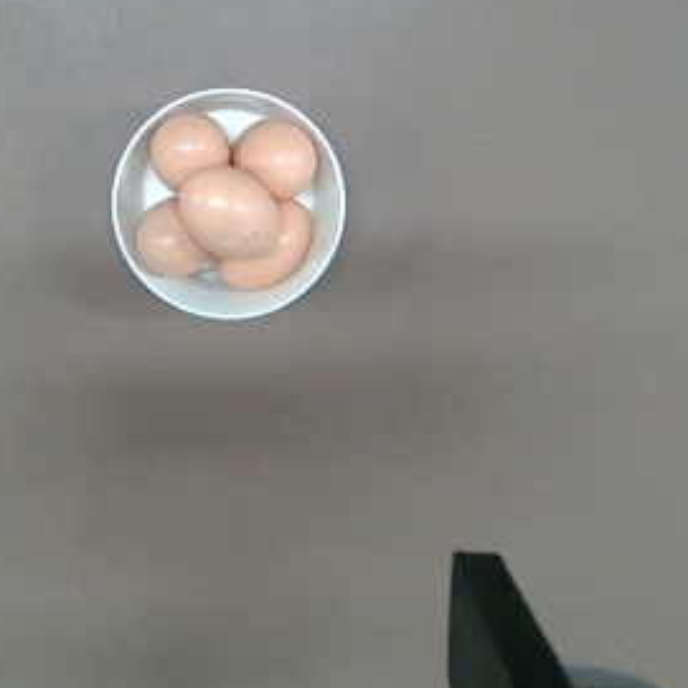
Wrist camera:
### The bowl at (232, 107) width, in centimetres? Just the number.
12.0

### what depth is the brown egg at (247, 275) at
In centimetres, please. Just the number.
50.7

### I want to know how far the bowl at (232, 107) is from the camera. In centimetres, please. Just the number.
52.6

